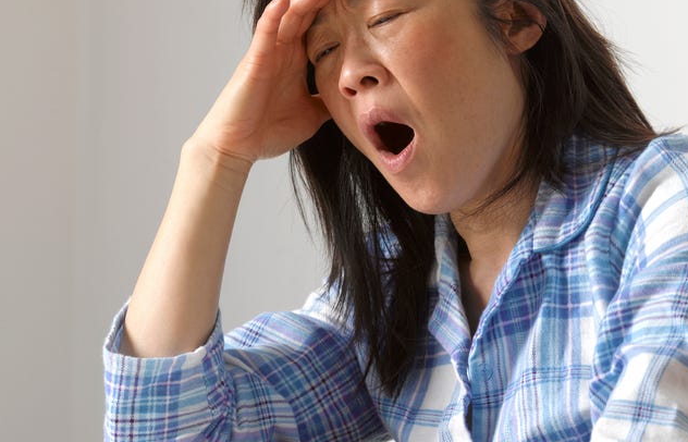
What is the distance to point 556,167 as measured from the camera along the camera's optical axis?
3.76ft

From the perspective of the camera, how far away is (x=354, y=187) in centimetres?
134

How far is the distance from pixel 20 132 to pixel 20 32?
22 cm

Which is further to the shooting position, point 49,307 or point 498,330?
point 49,307

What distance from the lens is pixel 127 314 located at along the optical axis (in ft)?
4.15

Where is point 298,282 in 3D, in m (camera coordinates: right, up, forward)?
(-0.09, -0.12, 2.44)

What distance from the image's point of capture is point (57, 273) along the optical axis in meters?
2.93

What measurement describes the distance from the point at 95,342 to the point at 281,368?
1.71 meters

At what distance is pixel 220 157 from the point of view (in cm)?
126

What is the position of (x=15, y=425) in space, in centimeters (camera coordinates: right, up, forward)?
(-75, -46, 286)

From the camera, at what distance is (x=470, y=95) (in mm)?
1121

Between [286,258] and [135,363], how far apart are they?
1.28m

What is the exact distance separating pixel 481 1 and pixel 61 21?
1.95 meters

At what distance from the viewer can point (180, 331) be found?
1218 millimetres

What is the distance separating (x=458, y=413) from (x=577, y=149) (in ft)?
0.86

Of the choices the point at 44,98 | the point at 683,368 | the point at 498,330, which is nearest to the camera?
the point at 683,368

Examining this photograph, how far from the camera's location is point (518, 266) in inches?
44.2

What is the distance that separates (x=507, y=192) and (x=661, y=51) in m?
0.73

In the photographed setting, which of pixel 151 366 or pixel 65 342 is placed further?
pixel 65 342

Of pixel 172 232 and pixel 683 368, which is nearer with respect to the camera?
pixel 683 368

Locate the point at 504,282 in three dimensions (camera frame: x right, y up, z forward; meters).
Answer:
(0.14, -0.05, 1.14)

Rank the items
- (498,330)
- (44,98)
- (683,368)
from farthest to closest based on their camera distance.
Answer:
1. (44,98)
2. (498,330)
3. (683,368)

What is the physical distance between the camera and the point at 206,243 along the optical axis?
125 cm
